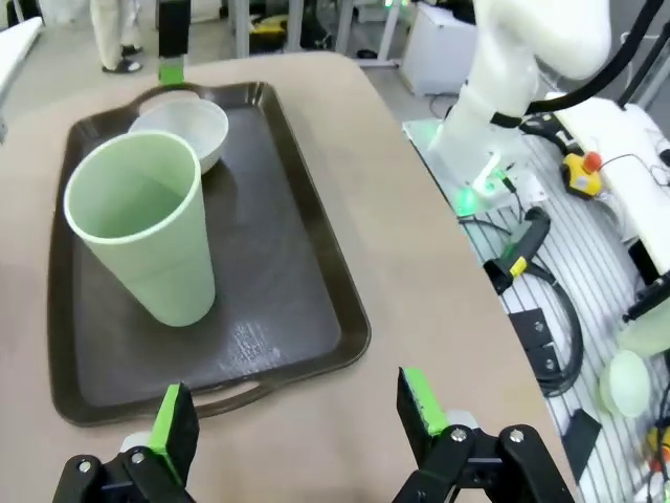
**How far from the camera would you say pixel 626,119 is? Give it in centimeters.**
Estimated at 83.8 centimeters.

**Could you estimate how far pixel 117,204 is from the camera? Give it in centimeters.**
It's roughly 24.1 centimeters from the lens.

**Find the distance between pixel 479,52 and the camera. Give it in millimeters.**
About 486 millimeters.

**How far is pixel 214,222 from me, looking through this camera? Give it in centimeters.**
About 38.2 centimeters.

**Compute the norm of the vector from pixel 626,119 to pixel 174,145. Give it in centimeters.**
~122.9 centimeters

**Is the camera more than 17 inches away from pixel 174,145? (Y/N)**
N

